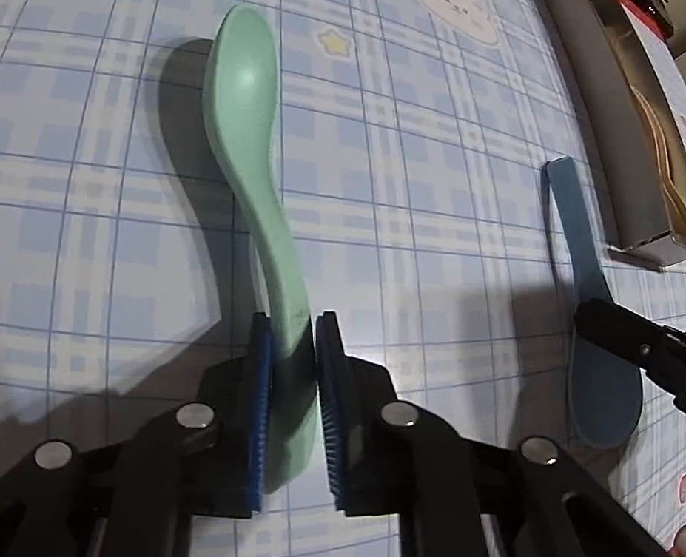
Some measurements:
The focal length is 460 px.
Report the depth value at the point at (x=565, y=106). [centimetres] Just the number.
26.1
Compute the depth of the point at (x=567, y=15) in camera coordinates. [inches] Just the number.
11.2
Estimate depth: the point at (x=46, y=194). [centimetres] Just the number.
10.9
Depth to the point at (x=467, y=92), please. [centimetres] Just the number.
20.9
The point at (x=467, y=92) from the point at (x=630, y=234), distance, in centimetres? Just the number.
14.1
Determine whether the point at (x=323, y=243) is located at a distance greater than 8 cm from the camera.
yes
